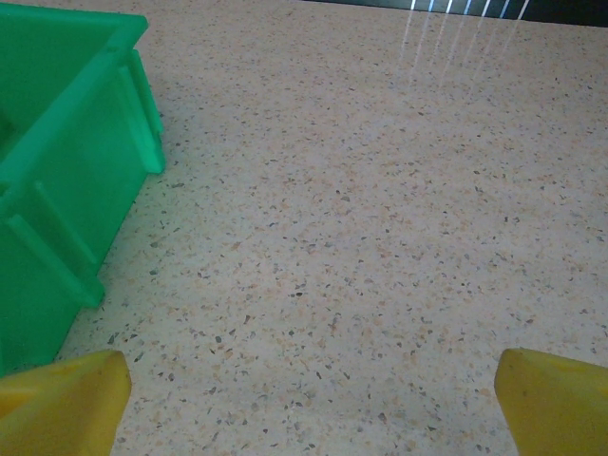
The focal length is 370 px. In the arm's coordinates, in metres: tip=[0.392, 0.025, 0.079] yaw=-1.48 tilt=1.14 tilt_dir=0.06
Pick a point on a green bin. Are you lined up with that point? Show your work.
Green bin: pixel (57, 180)
Spot straight below the gripper: (301, 429)
Offset right in the image: about -0.096 m
Offset up in the image: about 0.073 m
Image right, in the arm's axes = (cos(yaw), sin(yaw)) = (cos(-1.48), sin(-1.48)) = (0.091, -0.996)
Image up, in the arm's axes = (-sin(yaw), cos(yaw)) = (0.996, 0.091)
Move = offset right * image right + offset up * image up = -0.096 * (0.091, -0.996) + 0.073 * (0.996, 0.091) = (0.064, 0.102) m
New position = tip + move = (0.392, 0.025) + (0.064, 0.102) = (0.456, 0.127) m
Distance to move = sqrt(0.064^2 + 0.102^2) = 0.120 m
Lined up (within 0.02 m)? 0.120 >= 0.02, so no
